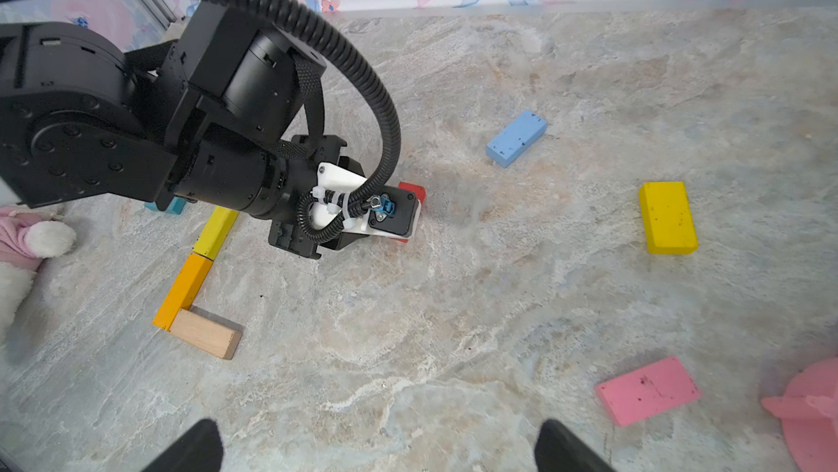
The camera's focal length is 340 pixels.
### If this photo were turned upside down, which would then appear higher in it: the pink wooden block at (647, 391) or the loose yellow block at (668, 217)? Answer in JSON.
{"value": "the pink wooden block"}

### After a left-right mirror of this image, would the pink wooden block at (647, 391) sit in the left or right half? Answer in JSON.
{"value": "left"}

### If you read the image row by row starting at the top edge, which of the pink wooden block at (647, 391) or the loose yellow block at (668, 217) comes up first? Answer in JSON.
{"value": "the loose yellow block"}

